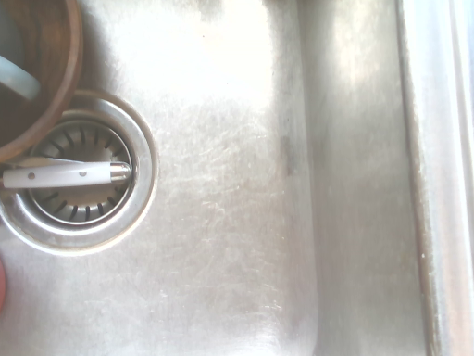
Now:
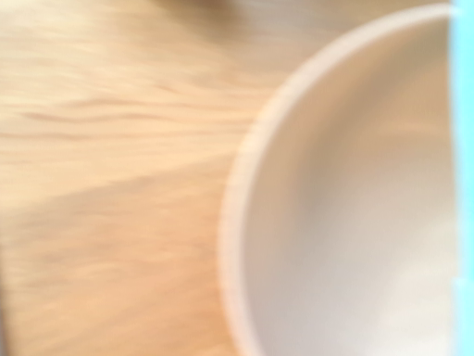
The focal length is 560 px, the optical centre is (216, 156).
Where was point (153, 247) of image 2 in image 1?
out of view
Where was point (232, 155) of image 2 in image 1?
out of view
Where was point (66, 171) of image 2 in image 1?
out of view
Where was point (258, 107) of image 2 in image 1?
out of view
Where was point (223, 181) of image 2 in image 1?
out of view
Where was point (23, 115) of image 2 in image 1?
out of view
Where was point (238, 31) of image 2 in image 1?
out of view
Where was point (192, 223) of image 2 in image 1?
out of view
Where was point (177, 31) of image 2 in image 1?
out of view
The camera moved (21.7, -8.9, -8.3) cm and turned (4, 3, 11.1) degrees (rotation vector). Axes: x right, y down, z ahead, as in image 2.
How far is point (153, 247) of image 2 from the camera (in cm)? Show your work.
In image 1: out of view, so can't triangulate
Depth ≈ 29.3 cm
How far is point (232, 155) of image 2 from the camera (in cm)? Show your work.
In image 1: out of view, so can't triangulate
Depth ≈ 30.1 cm
